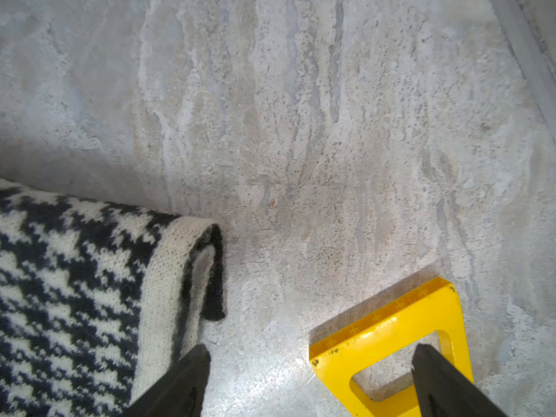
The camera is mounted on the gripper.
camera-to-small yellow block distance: 14.2cm.
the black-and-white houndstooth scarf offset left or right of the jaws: 10.9cm to the left.
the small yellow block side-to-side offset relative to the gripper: 6.8cm to the right.
